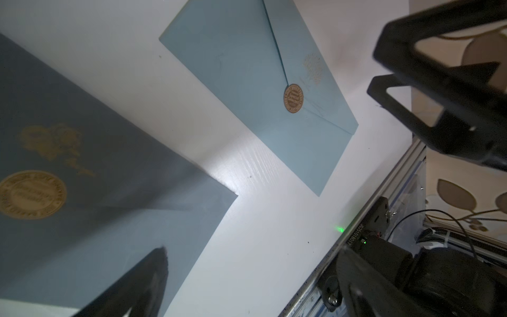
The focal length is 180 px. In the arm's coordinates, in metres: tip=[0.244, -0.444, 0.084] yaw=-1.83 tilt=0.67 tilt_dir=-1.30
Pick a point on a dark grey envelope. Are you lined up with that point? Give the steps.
Dark grey envelope: pixel (143, 201)
Going straight down, the gripper lands at: (209, 211)
Error right in the image ≈ -0.046 m
Error up in the image ≈ 0.019 m
Image right, in the arm's axes = (cos(yaw), sin(yaw)) = (cos(-1.83), sin(-1.83)) = (-0.256, -0.967)
Image up, in the arm's axes = (-sin(yaw), cos(yaw)) = (0.967, -0.256)
Move = error right · image right + error up · image up = -0.046 · (-0.256, -0.967) + 0.019 · (0.967, -0.256) = (0.030, 0.040) m
Goal = tip + move = (0.244, -0.444) + (0.030, 0.040) = (0.274, -0.404) m
Distance to move = √(0.030² + 0.040²) = 0.050 m
Lined up (within 0.02 m)? 0.050 ≥ 0.02, so no
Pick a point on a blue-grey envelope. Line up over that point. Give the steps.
Blue-grey envelope: pixel (243, 44)
Going straight down, the gripper lands at: (209, 211)
Error right in the image ≈ 0.031 m
Error up in the image ≈ 0.127 m
Image right, in the arm's axes = (cos(yaw), sin(yaw)) = (cos(-1.83), sin(-1.83)) = (-0.256, -0.967)
Image up, in the arm's axes = (-sin(yaw), cos(yaw)) = (0.967, -0.256)
Move = error right · image right + error up · image up = 0.031 · (-0.256, -0.967) + 0.127 · (0.967, -0.256) = (0.115, -0.062) m
Goal = tip + move = (0.244, -0.444) + (0.115, -0.062) = (0.359, -0.506) m
Distance to move = √(0.115² + (-0.062)²) = 0.131 m
Lined up already (within 0.02 m)? 0.131 ≥ 0.02, so no
